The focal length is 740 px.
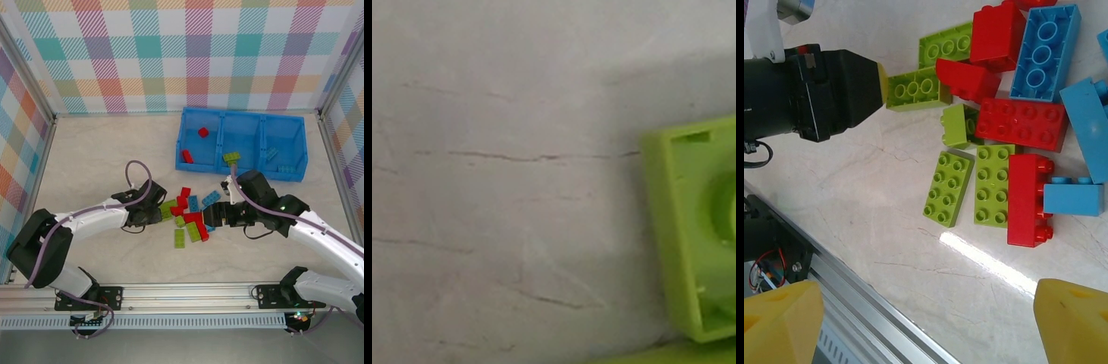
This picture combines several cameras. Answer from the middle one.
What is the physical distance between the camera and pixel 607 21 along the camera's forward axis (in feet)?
0.392

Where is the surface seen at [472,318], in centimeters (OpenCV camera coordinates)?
(-1.3, 2.2, 11.5)

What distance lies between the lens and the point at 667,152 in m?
0.108

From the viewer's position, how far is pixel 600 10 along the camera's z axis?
11.9 centimetres

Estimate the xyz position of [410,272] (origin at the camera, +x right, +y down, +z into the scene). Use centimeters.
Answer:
(-2.2, 1.4, 11.3)

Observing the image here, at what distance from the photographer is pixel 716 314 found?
0.114 metres

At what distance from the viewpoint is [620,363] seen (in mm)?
117

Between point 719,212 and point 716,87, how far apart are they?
23mm

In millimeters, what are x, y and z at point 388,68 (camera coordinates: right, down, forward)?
(-25, -17, 111)

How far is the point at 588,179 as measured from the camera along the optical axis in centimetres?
12.0

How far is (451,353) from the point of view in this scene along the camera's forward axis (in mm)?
115

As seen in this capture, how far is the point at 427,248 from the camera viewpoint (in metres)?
0.113

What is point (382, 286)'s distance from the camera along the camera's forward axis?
0.112 m
